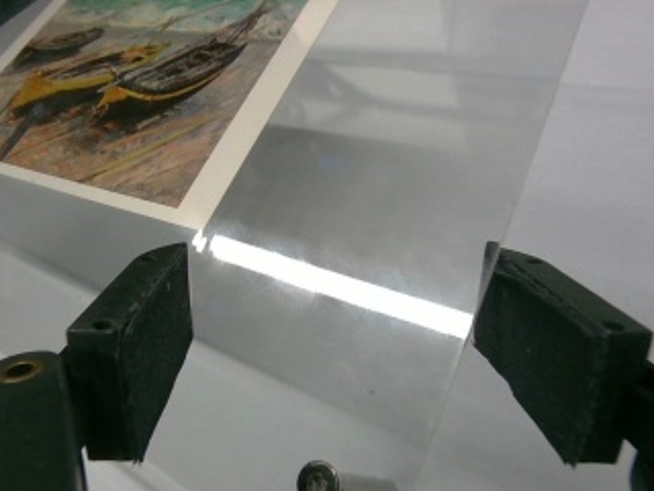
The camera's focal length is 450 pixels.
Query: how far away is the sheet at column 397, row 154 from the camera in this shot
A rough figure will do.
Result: 9 in.
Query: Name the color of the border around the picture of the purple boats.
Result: White, but the boats are yellow and dark.
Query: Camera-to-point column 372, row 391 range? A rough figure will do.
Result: 6 in.
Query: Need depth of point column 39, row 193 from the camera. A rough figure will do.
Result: 10 in.
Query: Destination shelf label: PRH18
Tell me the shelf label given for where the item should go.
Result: The item should go to the shelf labeled PRH18.
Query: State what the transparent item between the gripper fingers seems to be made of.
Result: It seems to be made of clear plastic.
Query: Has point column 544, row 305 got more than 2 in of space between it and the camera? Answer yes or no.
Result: Yes.
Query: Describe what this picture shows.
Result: Two dark gripper fingers are positioned on either side of a clear, shiny sheet on a pale surface, with a white-bordered picture of boats at the upper left.
